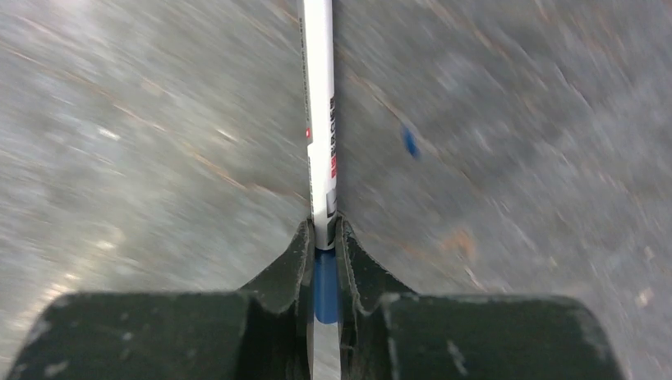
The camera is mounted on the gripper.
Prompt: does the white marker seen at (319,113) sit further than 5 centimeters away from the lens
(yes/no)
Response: yes

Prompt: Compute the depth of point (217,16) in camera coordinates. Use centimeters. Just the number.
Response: 11.1

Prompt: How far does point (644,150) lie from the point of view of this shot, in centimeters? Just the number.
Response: 15.5

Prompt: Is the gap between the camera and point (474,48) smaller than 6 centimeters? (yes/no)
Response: no

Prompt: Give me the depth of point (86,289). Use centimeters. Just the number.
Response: 15.3

